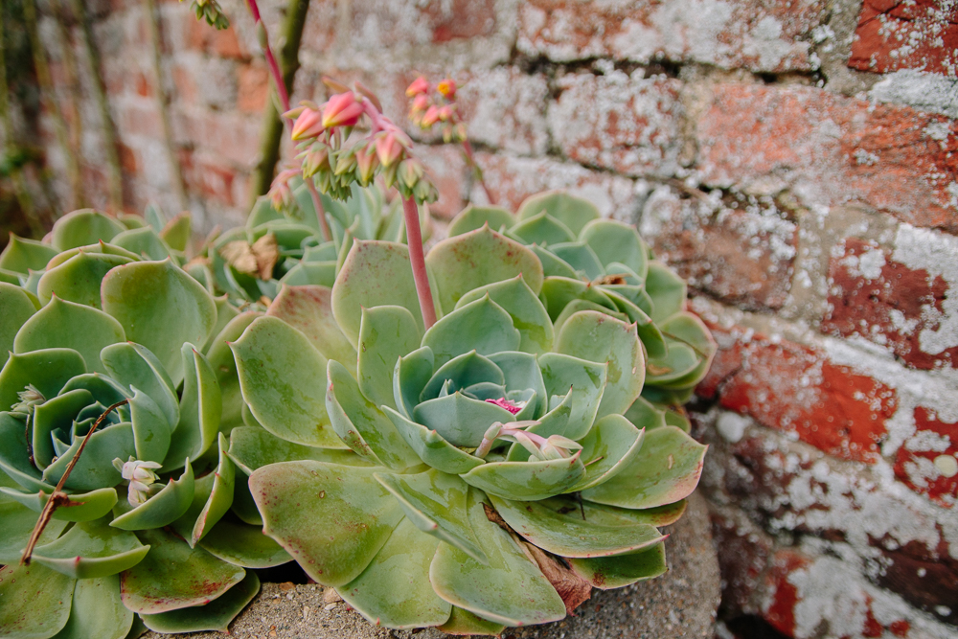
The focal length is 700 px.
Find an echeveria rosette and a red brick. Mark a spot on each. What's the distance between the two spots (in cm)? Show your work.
Echeveria rosette: pixel (433, 457), depth ≈ 32.1 cm
Red brick: pixel (807, 398), depth ≈ 46.7 cm
Difference across the image ≈ 24.1 cm
Depth difference = 46.7 - 32.1 = 14.6 cm
Straight-line distance = sqrt(difference across the image^2 + depth difference^2) = sqrt(24.1^2 + 14.6^2) = 28.2 cm
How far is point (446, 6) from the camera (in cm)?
58.5
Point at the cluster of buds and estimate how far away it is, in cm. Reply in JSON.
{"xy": [353, 150], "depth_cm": 26.9}
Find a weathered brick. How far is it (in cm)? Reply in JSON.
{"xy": [725, 244], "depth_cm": 48.2}
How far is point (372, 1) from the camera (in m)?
0.651
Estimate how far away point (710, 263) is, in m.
0.493
